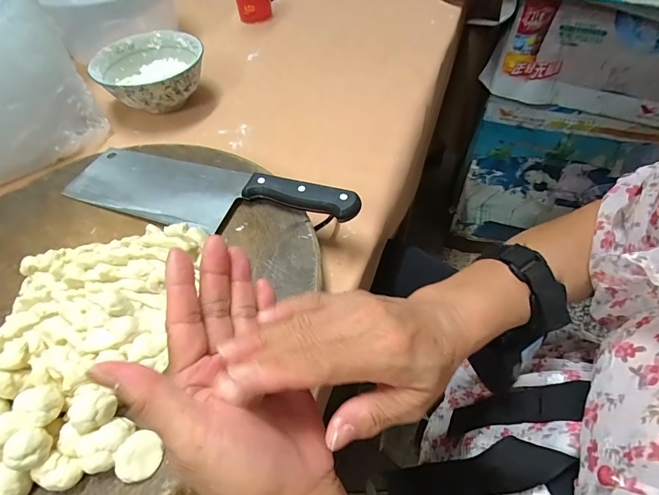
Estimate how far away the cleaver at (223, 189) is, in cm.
36.0
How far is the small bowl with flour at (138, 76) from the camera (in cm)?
52.5
